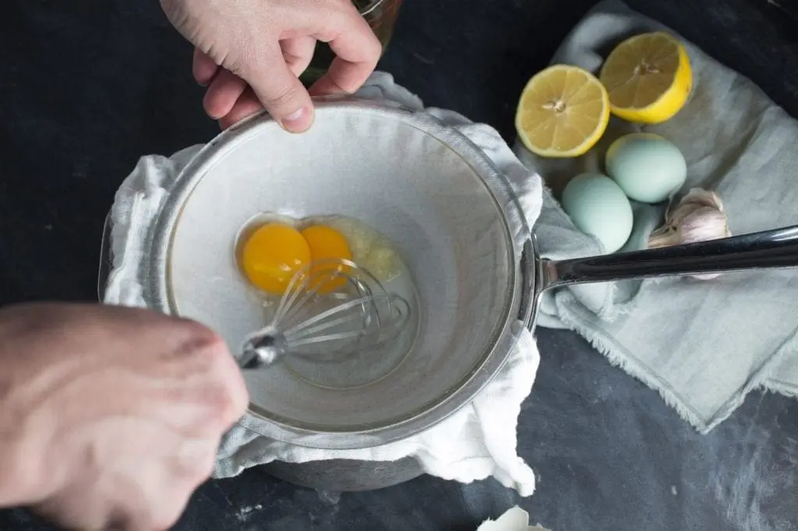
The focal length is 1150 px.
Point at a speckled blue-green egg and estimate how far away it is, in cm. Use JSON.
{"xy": [646, 167], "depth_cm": 77.5}
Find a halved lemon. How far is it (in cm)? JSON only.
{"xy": [562, 111], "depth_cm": 78.9}
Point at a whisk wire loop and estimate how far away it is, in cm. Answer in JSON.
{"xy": [327, 317], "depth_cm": 68.9}
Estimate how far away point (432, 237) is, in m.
0.689
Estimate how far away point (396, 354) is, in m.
0.677
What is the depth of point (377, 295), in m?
0.687
